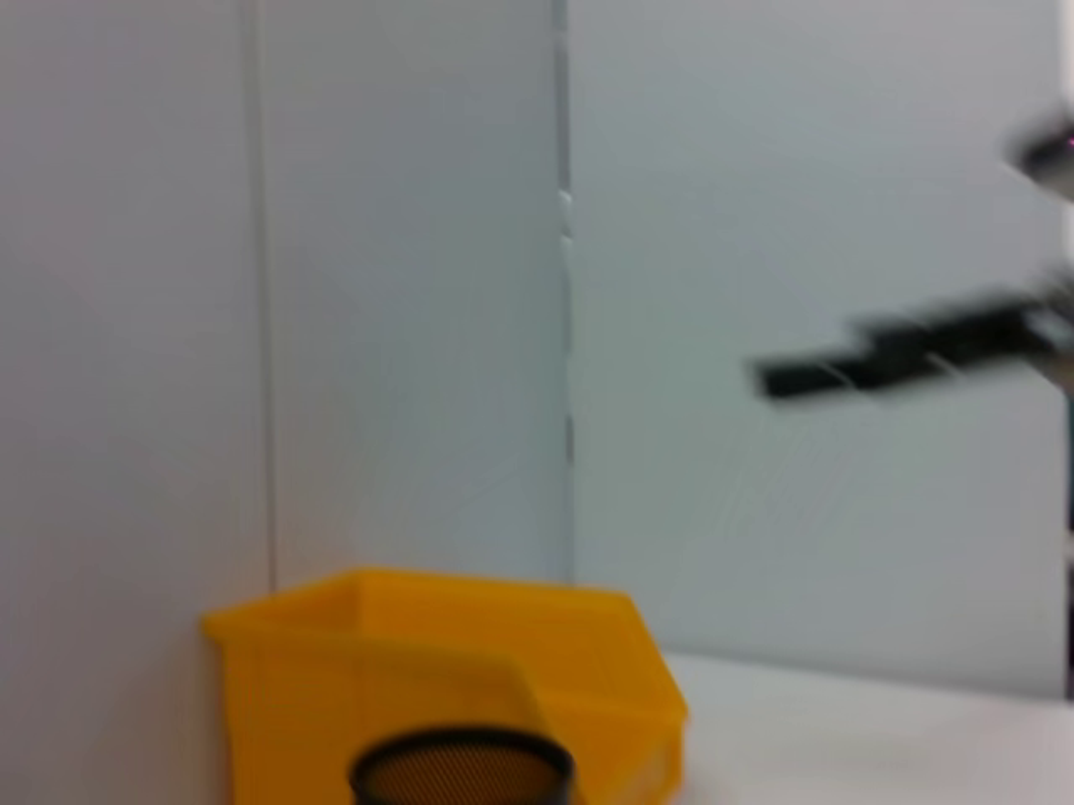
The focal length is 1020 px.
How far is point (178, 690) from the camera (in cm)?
51.7
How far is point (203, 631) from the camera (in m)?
0.528
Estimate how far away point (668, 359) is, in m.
0.888
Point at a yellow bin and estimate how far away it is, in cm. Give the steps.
Location: (341, 663)
Edge pixels: (225, 687), (677, 687)
Span in the image = 677 - 225 = 452 px
Real span ≈ 23.7 cm
Depth = focal length · real span / span in the image = 1020 · 23.7 / 452 = 53.5 cm
